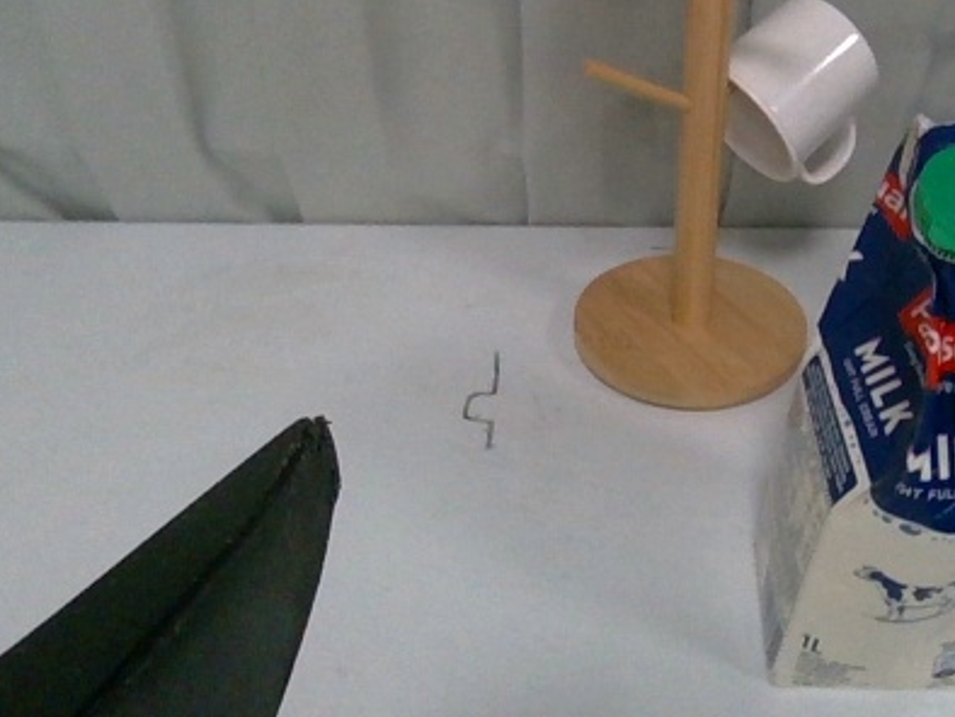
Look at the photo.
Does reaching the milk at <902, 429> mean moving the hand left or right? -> right
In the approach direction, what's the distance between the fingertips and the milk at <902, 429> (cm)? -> 13.3
